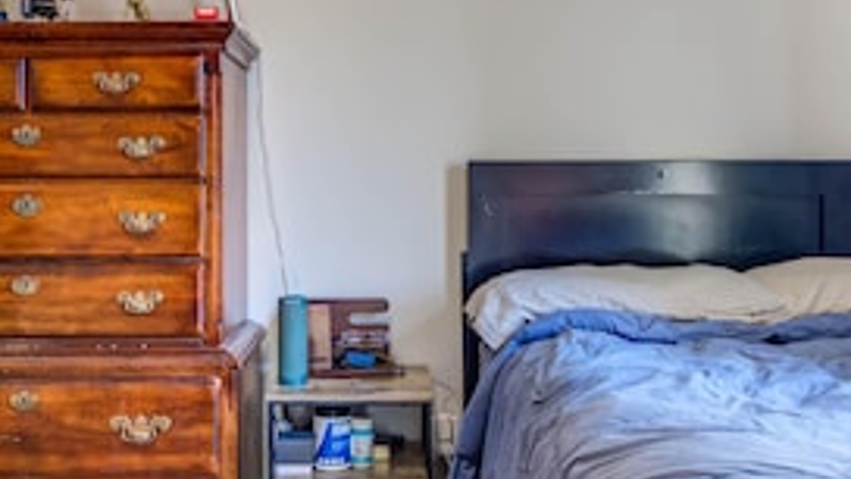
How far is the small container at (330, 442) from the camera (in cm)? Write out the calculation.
Opposite edges: (332, 413), (332, 471)
Real size ≈ 14.0 cm
Size in the image = 471 − 413 = 58 px
Focal length ≈ 970 px
Distance from the camera = focal length × real size / size in the image = 970 × 14.0 / 58 = 234.1 cm
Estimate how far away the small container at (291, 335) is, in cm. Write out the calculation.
Opposite edges: (294, 294), (293, 388)
Real size ≈ 24.0 cm
Size in the image = √((294 − 293)² + (388 − 294)²) = 94 px
Distance from the camera = focal length × real size / size in the image = 970 × 24.0 / 94 = 247.7 cm
